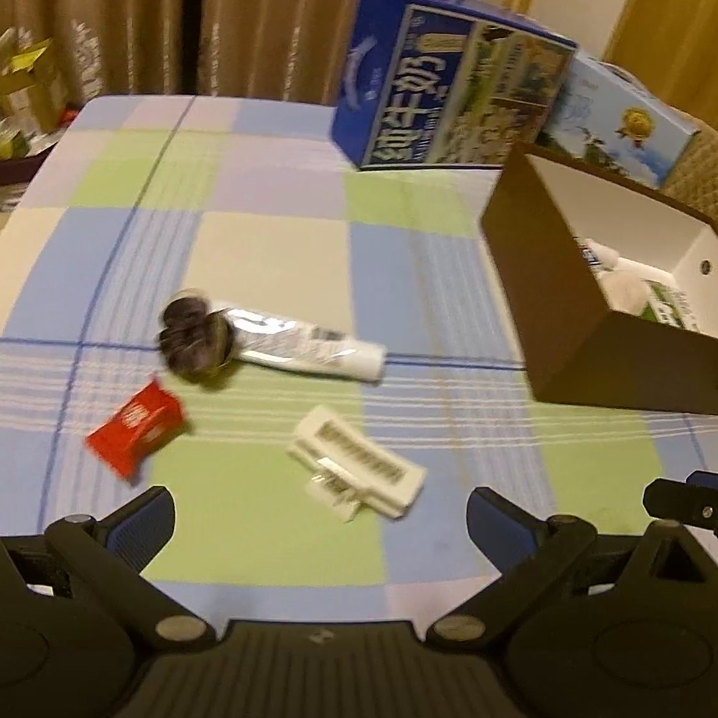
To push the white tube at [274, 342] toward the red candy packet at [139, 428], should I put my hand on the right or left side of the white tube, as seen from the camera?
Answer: right
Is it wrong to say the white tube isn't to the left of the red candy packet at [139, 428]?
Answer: no
